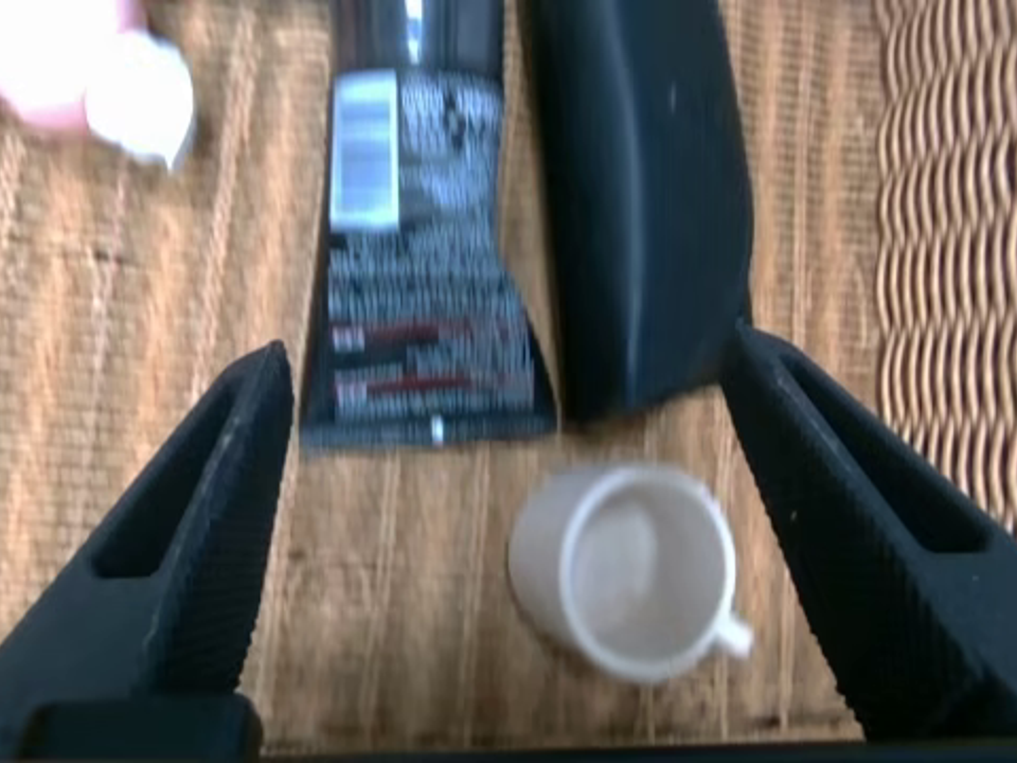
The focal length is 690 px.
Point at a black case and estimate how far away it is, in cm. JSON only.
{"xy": [636, 191], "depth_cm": 19.4}
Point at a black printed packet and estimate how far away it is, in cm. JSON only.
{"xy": [412, 318], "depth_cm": 19.2}
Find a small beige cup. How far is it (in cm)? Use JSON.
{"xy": [621, 573], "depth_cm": 21.0}
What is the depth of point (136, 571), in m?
0.078
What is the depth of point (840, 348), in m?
0.255
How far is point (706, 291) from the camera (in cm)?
20.1
